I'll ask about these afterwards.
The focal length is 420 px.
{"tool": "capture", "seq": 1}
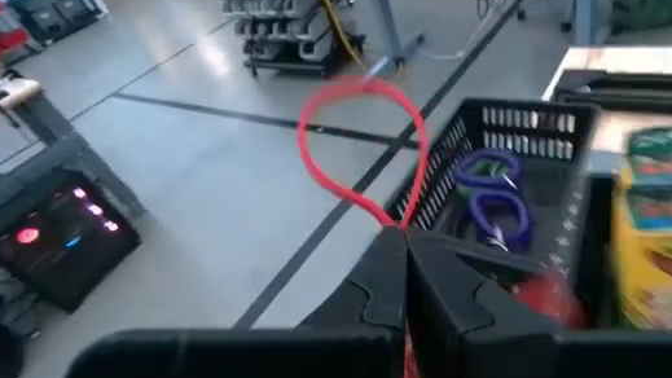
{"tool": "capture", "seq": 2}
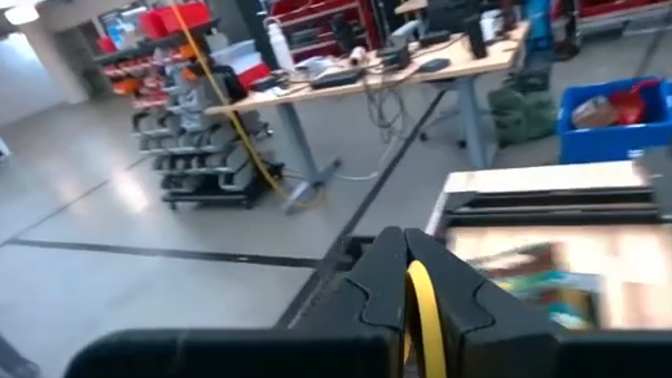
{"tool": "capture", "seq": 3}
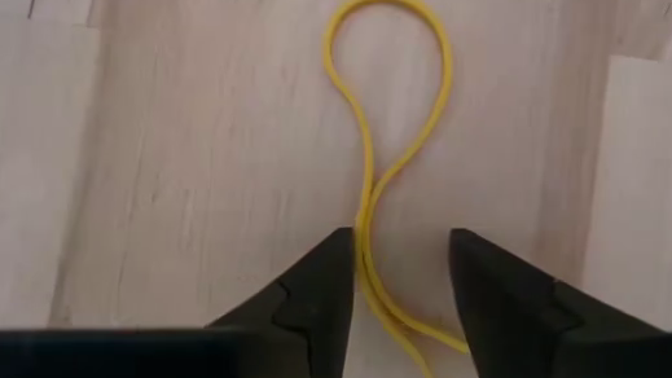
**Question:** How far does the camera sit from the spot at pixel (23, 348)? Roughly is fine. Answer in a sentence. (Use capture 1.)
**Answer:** The spot at pixel (23, 348) sits about 195 cm away.

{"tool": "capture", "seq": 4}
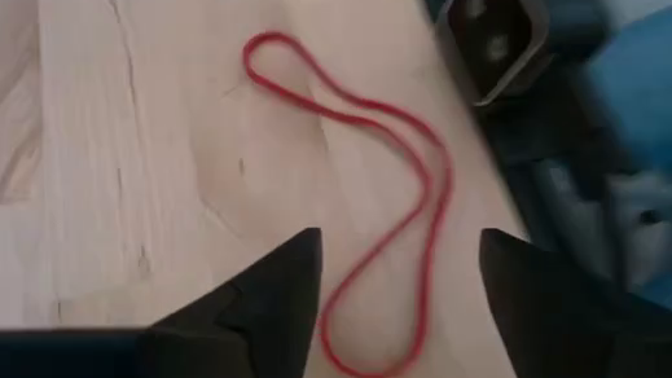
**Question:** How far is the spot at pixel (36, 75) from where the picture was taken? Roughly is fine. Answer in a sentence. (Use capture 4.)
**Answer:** The depth is 16 cm.

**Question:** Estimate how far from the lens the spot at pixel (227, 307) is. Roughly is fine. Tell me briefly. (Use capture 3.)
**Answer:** Approximately 11 cm.

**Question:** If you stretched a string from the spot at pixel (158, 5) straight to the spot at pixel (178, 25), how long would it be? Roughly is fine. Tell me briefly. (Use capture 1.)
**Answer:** Roughly 110 cm in a straight line.

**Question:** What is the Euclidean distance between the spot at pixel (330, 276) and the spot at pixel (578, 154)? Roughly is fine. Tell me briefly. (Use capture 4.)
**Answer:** roughly 9 cm

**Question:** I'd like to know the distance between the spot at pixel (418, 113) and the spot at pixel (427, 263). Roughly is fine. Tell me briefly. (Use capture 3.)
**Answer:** approx 4 cm

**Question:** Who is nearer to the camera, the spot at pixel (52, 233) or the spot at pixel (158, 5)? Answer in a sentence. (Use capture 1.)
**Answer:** That's the spot at pixel (52, 233).

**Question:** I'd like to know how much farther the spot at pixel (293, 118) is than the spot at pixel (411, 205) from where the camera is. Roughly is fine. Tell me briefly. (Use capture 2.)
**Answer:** By about 40 cm.

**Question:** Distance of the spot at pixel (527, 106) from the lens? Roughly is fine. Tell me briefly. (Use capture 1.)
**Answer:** Somewhere near 33 cm.

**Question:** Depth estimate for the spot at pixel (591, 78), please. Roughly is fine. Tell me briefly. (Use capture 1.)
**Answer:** Close to 59 cm.

